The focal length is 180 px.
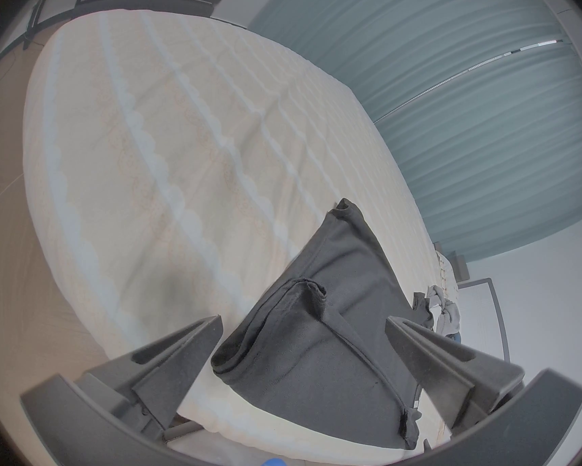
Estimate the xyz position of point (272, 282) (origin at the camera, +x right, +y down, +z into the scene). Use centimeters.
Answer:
(-1.7, 4.6, 16.0)

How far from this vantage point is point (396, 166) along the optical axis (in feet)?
3.266

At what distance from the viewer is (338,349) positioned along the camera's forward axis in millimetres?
177

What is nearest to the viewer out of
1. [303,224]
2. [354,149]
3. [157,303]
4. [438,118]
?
[157,303]

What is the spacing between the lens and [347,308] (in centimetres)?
20.8

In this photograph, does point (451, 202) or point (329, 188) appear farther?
point (451, 202)

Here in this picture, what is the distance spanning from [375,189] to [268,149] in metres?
0.364

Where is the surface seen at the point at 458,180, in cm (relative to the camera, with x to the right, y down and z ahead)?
(141.7, -45.7, 108.3)

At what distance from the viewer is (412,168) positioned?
1.269 m

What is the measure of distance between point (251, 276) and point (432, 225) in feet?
6.278

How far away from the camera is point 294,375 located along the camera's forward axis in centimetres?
13.5

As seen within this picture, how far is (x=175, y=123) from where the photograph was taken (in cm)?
13.5

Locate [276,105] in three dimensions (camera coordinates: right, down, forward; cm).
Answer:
(-2.7, -21.2, 25.6)

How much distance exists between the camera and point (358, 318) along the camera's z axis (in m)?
0.218

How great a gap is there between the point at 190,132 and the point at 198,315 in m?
0.160

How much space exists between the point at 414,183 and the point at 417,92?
2.530 ft

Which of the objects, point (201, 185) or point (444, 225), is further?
point (444, 225)

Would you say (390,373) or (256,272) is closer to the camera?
(256,272)

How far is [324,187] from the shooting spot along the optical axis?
271mm

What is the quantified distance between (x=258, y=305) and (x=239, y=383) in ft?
0.215

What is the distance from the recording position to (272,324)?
5.57 inches

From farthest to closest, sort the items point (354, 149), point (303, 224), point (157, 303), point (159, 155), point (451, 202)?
point (451, 202), point (354, 149), point (303, 224), point (159, 155), point (157, 303)

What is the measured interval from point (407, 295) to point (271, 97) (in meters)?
0.546
